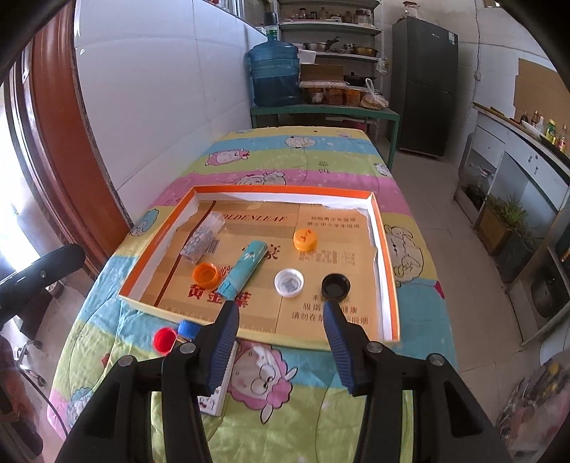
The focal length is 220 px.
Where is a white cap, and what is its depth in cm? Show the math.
Location: (288, 281)
Opposite edges: (274, 283), (304, 283)
Size in the image = 304 - 274 = 30 px
Actual size ~ 3.2 cm
Distance from the camera = focal length * actual size / size in the image = 220 * 3.2 / 30 = 23.5 cm
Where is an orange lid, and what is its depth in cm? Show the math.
Location: (305, 239)
Opposite edges: (305, 228), (305, 253)
Size in the image = 253 - 228 = 25 px
Actual size ~ 3.2 cm
Distance from the camera = focal length * actual size / size in the image = 220 * 3.2 / 25 = 28.2 cm
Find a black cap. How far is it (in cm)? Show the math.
Location: (335, 286)
Opposite edges: (321, 285), (350, 289)
Size in the image = sqrt((350 - 321)**2 + (289 - 285)**2) = 29 px
Actual size ~ 3.1 cm
Distance from the camera = focal length * actual size / size in the image = 220 * 3.1 / 29 = 23.5 cm
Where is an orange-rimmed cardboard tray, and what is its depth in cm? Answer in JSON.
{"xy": [388, 271], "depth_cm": 21.1}
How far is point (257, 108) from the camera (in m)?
1.004
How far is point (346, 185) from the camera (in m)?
0.383
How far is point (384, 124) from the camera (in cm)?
195.9
